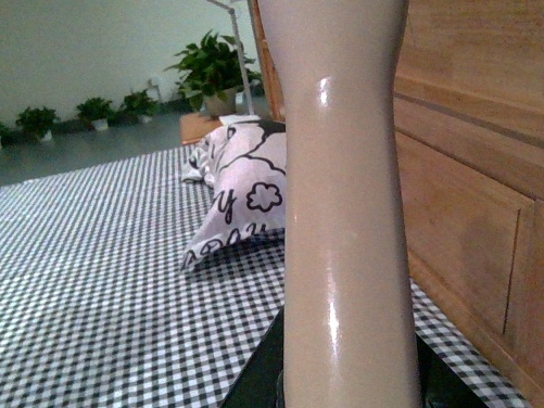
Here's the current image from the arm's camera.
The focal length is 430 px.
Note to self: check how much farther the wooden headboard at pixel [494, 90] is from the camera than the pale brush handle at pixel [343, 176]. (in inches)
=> 13.7 inches
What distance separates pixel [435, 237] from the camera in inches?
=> 23.8 inches
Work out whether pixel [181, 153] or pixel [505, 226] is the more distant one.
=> pixel [181, 153]
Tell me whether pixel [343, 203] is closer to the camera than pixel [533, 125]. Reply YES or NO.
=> YES
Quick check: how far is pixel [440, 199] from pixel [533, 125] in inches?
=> 7.8 inches
